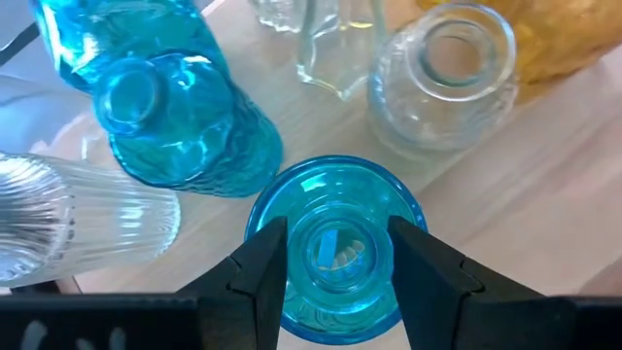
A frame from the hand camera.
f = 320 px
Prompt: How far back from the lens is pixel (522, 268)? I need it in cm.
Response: I'd estimate 22.2 centimetres.

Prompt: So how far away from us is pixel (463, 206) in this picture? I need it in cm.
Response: The depth is 23.3 centimetres.

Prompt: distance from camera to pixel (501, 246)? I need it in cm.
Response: It's roughly 22.6 centimetres from the lens.

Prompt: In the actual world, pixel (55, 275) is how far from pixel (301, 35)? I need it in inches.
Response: They're about 7.7 inches apart.

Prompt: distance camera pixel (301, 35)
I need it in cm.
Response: 21.8 centimetres from the camera.

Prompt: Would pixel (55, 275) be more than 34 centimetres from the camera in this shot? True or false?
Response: False.

